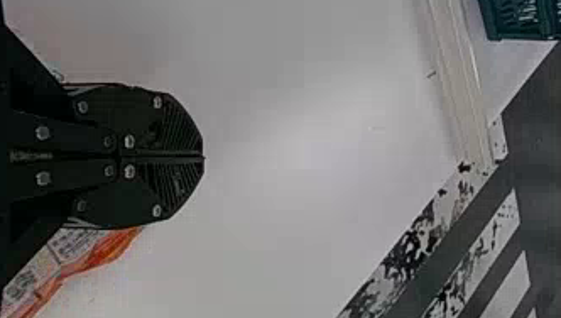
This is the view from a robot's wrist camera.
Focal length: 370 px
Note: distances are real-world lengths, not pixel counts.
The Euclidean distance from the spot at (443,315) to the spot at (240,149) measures 235.8cm.
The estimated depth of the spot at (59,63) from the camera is 20.6cm.
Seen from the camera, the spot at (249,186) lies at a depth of 28.8cm.
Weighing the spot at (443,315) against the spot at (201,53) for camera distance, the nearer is the spot at (201,53).
